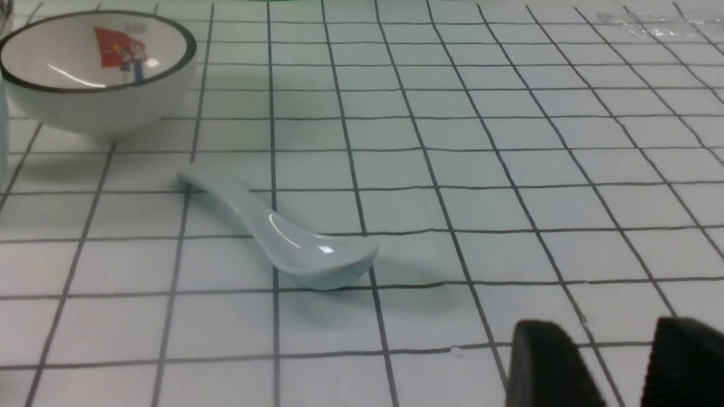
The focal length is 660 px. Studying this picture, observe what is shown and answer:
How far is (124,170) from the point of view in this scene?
388 millimetres

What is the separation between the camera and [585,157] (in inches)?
17.03

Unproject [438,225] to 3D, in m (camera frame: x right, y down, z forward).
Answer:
(0.042, 0.012, 0.369)

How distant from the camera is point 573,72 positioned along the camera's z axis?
528mm

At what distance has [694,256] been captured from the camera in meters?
0.362

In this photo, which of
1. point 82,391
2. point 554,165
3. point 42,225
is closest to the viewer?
point 82,391

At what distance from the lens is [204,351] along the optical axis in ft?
0.950

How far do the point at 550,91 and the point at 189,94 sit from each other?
26.7cm

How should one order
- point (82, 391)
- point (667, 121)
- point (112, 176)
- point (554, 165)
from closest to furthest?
point (82, 391) → point (112, 176) → point (554, 165) → point (667, 121)

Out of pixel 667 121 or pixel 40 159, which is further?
pixel 667 121

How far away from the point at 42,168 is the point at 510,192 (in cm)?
27.3

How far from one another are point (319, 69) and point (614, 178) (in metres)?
0.229

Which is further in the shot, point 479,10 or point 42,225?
point 479,10

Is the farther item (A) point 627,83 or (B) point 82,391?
(A) point 627,83

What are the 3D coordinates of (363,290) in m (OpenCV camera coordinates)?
(0.001, 0.043, 0.326)

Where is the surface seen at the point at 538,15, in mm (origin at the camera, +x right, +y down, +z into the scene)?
(165, -177, 620)

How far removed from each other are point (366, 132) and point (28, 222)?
8.15 inches

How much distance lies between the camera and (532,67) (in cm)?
53.1

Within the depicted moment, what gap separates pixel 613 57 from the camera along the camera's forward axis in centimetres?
55.6

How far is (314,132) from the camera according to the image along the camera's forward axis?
43.5 centimetres

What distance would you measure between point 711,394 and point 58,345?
10.37 inches

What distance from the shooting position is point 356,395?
10.93 inches

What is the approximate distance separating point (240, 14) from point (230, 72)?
0.354 ft
